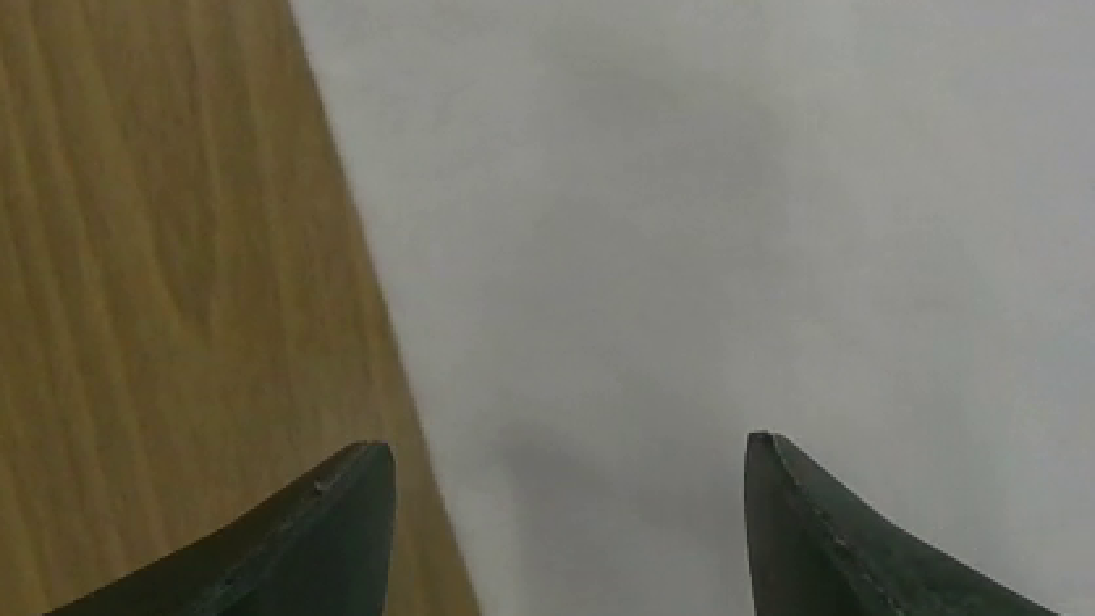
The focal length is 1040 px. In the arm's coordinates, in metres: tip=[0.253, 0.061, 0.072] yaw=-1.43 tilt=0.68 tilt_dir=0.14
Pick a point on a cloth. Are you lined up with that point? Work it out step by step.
Cloth: at (915, 82)
Where the gripper would land if lowered vertically: (577, 379)
Offset right in the picture ≈ 0.061 m
Offset up in the picture ≈ 0.054 m
Picture right, in the arm's axes = (cos(yaw), sin(yaw)) = (cos(-1.43), sin(-1.43)) = (0.140, -0.990)
Picture up, in the arm's axes = (-sin(yaw), cos(yaw)) = (0.990, 0.140)
Move = offset right · picture right + offset up · picture up = 0.061 · (0.140, -0.990) + 0.054 · (0.990, 0.140) = (0.062, -0.053) m
Target = tip + move = (0.253, 0.061) + (0.062, -0.053) = (0.315, 0.008) m
Distance to move = √(0.062² + (-0.053)²) = 0.082 m
Lined up (within 0.02 m)? 0.082 ≥ 0.02, so no
